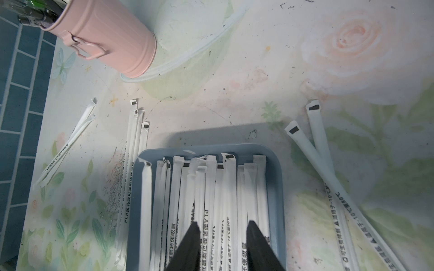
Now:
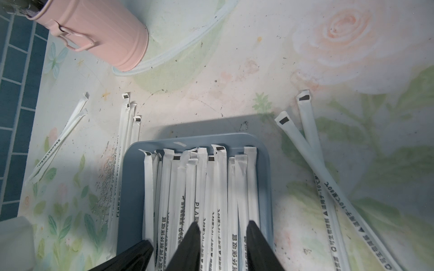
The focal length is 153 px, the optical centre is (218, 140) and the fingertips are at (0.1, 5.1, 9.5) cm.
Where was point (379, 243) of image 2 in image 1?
[391, 255]
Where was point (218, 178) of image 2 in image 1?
[228, 186]
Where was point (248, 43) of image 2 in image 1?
[257, 51]
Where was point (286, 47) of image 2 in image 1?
[295, 57]
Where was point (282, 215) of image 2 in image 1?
[292, 224]
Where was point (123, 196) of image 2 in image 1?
[132, 202]
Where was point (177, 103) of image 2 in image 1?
[186, 110]
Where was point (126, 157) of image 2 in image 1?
[135, 163]
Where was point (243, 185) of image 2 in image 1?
[252, 193]
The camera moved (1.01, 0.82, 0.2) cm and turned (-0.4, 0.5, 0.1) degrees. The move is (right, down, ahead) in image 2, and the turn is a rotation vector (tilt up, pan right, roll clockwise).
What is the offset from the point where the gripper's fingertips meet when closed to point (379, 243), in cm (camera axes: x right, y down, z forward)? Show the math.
In image 1: (391, 255)
Lens distortion: small
Corrected for the turn = (391, 255) rotated by (0.4, -0.5, -0.1) degrees = (387, 252)
Shift in y = 252 - 243 = 9 px, too small to triangulate
Depth ≈ 13.4 cm
Right of the camera ≈ 14.2 cm
Down from the camera ≈ 8.5 cm
Offset = (right, down, depth) - fingertips = (14.2, 8.5, 13.4) - (0.1, 5.1, 9.5) = (14.1, 3.4, 3.9) cm
Would the fingertips close on that exact spot? no
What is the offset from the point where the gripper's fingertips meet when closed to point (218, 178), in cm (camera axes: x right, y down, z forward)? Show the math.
In image 1: (228, 186)
Lens distortion: small
Corrected for the turn = (228, 186) rotated by (0.4, -0.5, -0.1) degrees = (227, 185)
Shift in x = 227 - 218 = 9 px, too small to triangulate
Depth ≈ 18.3 cm
Right of the camera ≈ 0.0 cm
Down from the camera ≈ 4.3 cm
Offset = (right, down, depth) - fingertips = (0.0, 4.3, 18.3) - (0.1, 5.1, 9.5) = (-0.1, -0.8, 8.8) cm
Would the fingertips close on that exact spot? no
